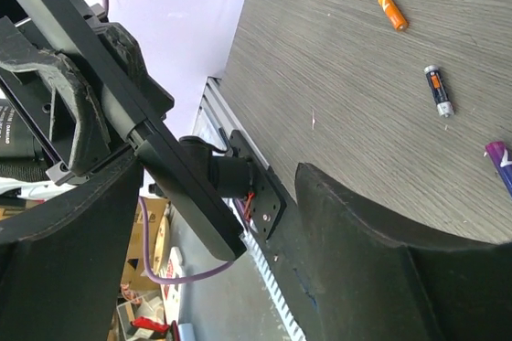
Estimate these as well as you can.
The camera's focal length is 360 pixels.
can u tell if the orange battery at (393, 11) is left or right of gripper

right

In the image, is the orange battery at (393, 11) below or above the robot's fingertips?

above

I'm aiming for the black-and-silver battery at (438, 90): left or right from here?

right

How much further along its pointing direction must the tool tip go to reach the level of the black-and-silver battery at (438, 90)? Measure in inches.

4.3

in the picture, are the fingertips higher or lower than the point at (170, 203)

higher

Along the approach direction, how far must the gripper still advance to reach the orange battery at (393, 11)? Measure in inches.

7.9

